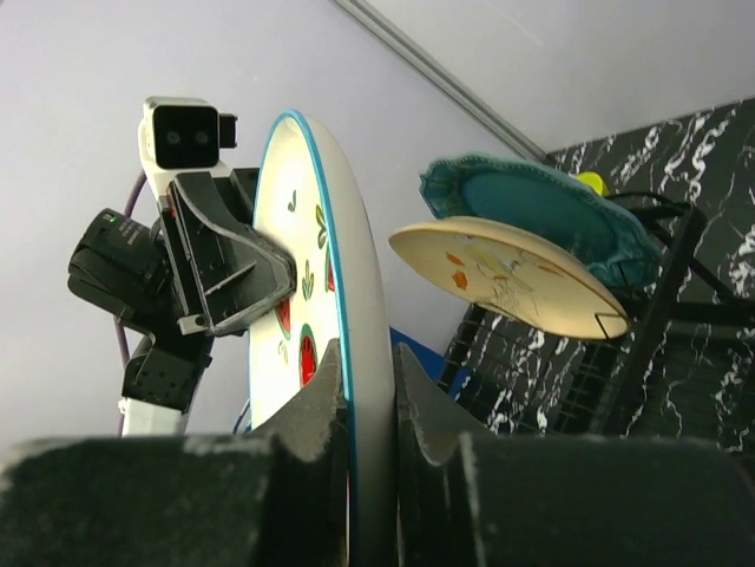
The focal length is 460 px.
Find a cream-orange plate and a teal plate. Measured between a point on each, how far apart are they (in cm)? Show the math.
Cream-orange plate: pixel (507, 279), depth ≈ 41.5 cm
Teal plate: pixel (545, 208), depth ≈ 35.6 cm
Difference across the image ≈ 5.5 cm
Depth difference = 41.5 - 35.6 = 5.9 cm
Total distance = √(difference across the image² + depth difference²) = √(5.5² + 5.9²) = 8.1 cm
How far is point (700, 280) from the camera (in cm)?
56.0
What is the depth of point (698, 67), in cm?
63.2
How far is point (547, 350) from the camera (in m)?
0.716
